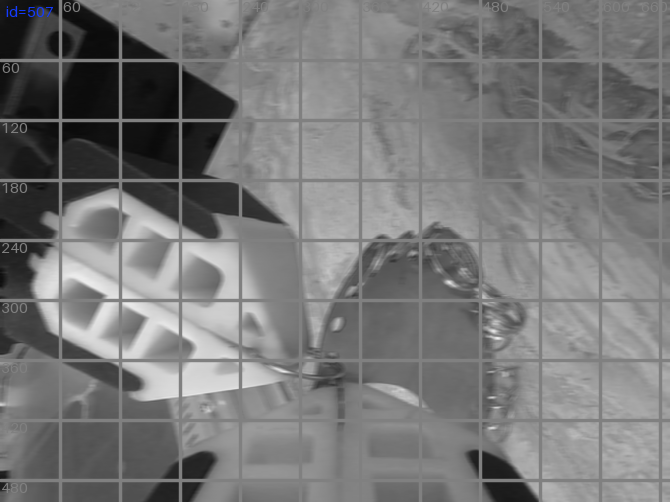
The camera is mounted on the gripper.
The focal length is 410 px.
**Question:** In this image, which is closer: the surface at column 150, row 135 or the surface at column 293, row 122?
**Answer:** surface at column 150, row 135

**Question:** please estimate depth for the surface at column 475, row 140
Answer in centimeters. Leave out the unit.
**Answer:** 28.0

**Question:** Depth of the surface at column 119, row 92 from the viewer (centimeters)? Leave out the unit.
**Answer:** 11.6

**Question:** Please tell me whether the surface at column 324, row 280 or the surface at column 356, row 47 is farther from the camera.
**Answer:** surface at column 356, row 47

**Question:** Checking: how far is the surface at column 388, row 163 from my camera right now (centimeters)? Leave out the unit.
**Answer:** 32.4

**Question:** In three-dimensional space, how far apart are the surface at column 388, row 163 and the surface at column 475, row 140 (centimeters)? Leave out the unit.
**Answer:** 7.0

